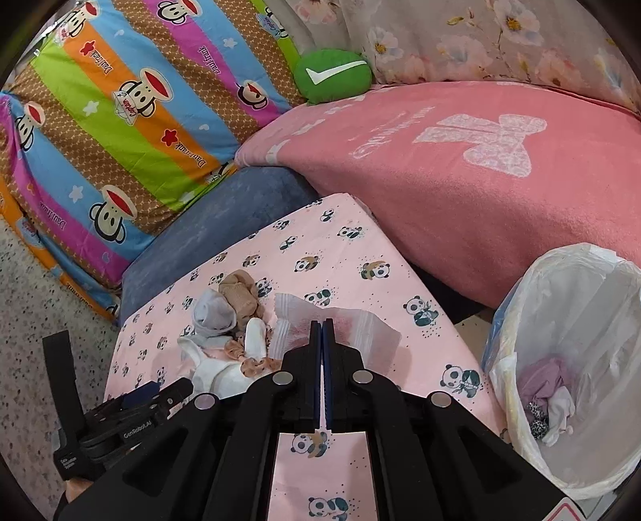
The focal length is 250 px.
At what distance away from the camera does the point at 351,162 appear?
431 millimetres

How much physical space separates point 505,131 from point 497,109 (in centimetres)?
14.5

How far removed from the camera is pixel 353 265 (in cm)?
30.3

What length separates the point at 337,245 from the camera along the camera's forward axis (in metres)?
0.34

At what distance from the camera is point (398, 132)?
41.6cm

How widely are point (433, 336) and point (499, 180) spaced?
0.21 meters

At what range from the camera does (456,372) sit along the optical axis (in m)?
0.17

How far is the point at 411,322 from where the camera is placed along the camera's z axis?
0.22 metres

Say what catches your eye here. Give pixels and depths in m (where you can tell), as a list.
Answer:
- wrapper [349,325]: 0.145 m
- bin [561,361]

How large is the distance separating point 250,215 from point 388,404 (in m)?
0.65

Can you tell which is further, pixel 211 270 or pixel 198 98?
pixel 198 98

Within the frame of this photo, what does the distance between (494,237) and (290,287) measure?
283 mm

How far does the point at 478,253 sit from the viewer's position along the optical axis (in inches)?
12.26

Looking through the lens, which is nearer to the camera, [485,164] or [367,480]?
[367,480]

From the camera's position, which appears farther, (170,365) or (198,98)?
(198,98)

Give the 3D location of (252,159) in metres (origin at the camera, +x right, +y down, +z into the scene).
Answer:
(-0.255, -0.402, 0.820)

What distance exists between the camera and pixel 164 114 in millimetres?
626

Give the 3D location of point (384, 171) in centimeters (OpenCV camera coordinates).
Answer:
(10.1, -15.9, 37.1)
